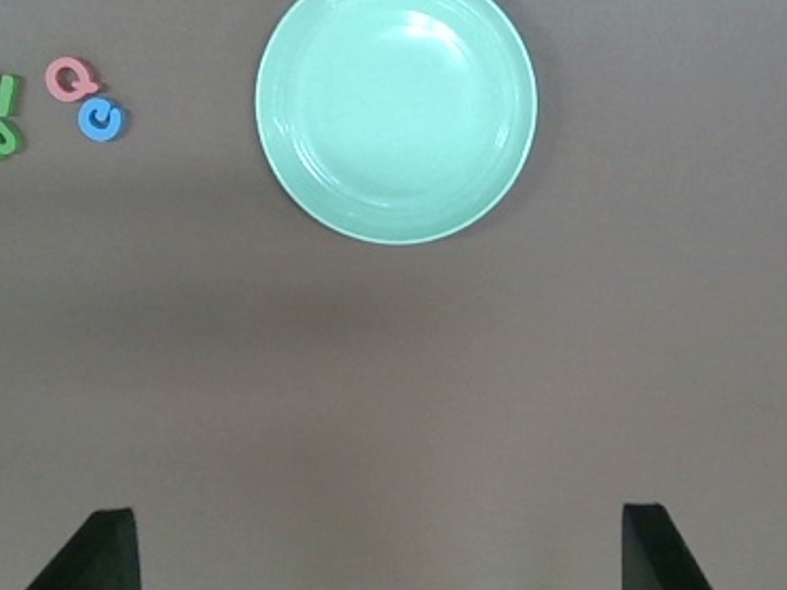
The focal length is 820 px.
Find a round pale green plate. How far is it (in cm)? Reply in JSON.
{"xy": [394, 85], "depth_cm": 59.6}
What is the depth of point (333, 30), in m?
0.588
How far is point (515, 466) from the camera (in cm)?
65.9
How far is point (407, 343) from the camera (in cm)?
63.9
